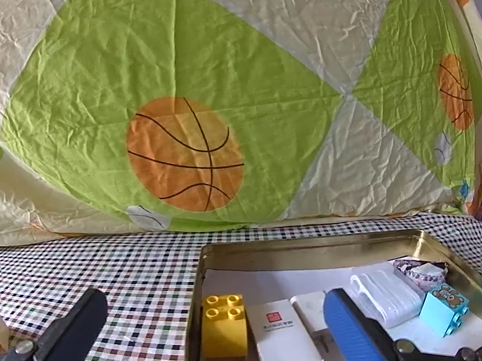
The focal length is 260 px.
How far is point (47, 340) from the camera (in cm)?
6.6
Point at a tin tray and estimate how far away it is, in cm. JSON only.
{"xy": [346, 251], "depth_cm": 27.5}
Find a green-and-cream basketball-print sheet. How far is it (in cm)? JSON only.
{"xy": [80, 79], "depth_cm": 28.6}
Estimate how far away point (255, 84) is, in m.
0.311
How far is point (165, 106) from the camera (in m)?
0.313
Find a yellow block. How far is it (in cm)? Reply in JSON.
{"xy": [223, 328], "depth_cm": 17.1}
